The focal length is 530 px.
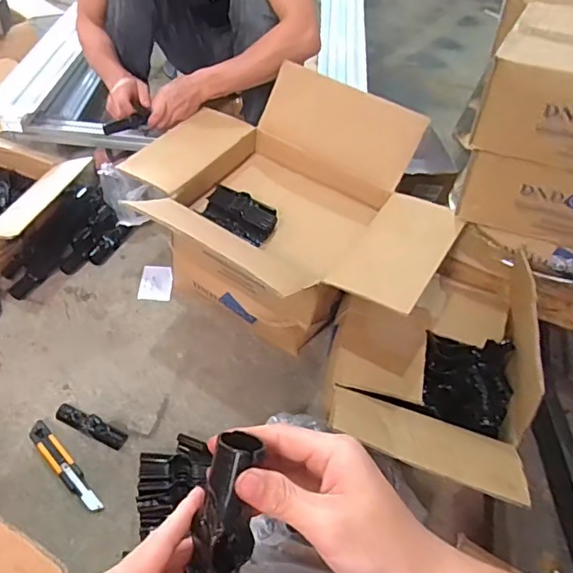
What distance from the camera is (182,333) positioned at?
1.042m

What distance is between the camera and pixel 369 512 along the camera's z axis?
12.45 inches

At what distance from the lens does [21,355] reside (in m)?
0.972

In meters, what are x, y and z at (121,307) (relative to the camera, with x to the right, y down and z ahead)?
(-0.339, 0.044, 1.068)

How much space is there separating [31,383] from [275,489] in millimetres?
764

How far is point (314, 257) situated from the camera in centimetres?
88.6

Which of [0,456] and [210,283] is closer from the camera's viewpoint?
[0,456]

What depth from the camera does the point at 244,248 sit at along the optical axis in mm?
817

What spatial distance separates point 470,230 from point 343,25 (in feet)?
2.943

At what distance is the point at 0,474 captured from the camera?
2.681 feet

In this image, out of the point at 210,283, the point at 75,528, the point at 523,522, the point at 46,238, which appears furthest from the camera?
the point at 46,238

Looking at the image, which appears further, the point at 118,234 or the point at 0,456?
the point at 118,234

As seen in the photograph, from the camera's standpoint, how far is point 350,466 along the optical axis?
333 millimetres

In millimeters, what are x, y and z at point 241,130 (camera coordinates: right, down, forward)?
(-91, -311, 1063)

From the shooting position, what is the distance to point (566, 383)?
1037mm

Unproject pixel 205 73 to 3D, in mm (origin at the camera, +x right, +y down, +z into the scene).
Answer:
(-166, -433, 1073)

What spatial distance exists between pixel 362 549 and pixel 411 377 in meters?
0.588

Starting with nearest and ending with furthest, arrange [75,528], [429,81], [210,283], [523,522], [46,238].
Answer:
[75,528] < [523,522] < [210,283] < [46,238] < [429,81]

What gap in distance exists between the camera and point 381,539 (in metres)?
0.312

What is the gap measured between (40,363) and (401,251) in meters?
0.682

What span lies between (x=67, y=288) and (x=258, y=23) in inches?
25.98

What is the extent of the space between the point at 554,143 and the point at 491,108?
0.098 meters

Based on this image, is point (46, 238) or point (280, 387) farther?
point (46, 238)
